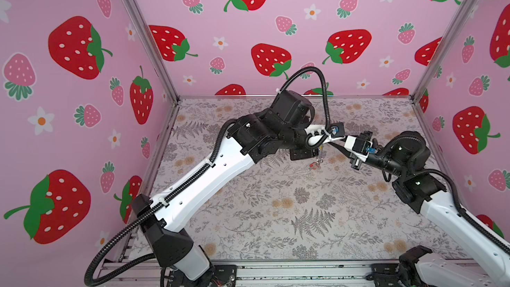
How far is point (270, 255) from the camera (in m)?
0.801
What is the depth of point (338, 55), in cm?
110.6
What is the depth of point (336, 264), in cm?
78.6
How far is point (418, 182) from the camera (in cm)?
56.9
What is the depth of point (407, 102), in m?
1.228
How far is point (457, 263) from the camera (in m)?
0.593
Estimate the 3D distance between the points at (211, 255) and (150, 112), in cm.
62.5
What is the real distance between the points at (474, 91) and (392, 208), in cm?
50.6
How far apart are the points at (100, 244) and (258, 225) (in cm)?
48.0
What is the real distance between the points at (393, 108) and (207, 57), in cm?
88.8
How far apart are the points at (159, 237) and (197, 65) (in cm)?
87.3
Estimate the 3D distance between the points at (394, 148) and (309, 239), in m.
0.441
